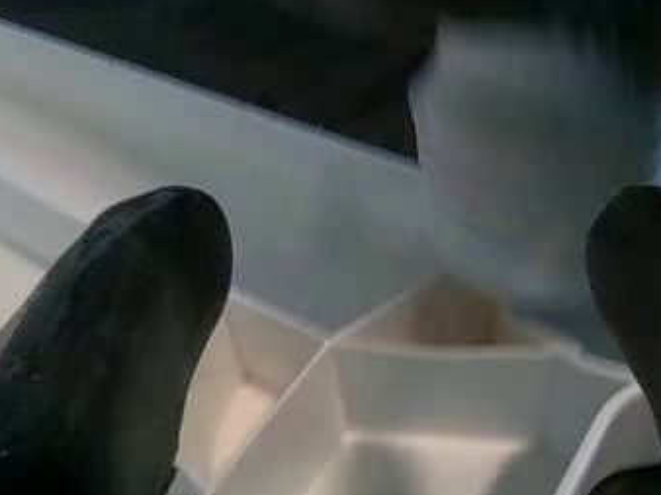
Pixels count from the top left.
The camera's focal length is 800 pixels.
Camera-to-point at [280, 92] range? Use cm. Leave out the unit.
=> 25.5
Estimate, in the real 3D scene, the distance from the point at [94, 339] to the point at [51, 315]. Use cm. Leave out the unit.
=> 0.5
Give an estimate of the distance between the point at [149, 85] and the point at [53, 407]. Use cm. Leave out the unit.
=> 18.3
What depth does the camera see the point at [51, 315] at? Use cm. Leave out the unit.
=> 6.9
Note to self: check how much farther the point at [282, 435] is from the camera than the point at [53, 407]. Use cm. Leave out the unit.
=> 10.5
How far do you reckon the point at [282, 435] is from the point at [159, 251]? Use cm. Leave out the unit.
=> 9.2
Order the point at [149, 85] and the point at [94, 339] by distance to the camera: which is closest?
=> point at [94, 339]
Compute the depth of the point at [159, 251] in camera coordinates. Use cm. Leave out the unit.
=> 8.3
